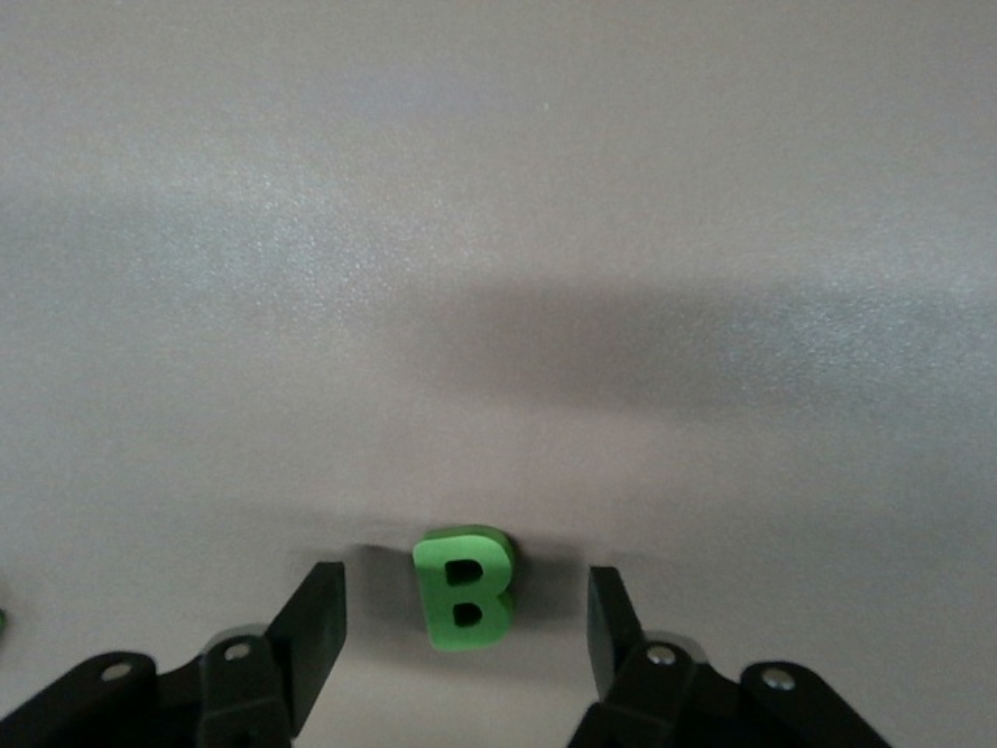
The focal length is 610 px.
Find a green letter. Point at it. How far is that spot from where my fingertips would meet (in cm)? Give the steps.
Where the fingertips would meet: pixel (465, 609), depth ≈ 16.4 cm
Green letter: pixel (461, 561), depth ≈ 16.2 cm
Forward = object depth - fingertip depth = 16.2 - 16.4 = -0.2 cm
Right of the fingertips ≈ -0.1 cm
Down from the fingertips ≈ -1.4 cm
Distance = sqrt(forward^2 + right^2 + down^2) = sqrt((-0.2)^2 + (-0.1)^2 + (-1.4)^2) = 1.4 cm
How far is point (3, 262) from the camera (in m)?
0.158
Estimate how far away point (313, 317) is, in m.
0.157
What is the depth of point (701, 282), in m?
0.152
